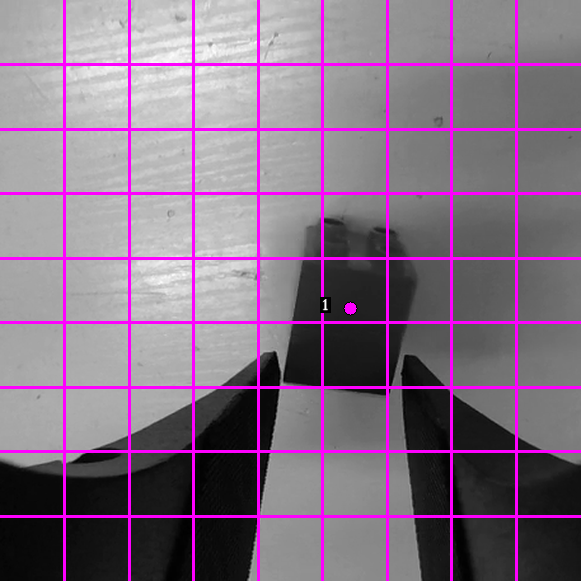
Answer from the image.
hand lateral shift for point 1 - 0.4 centimetres right.
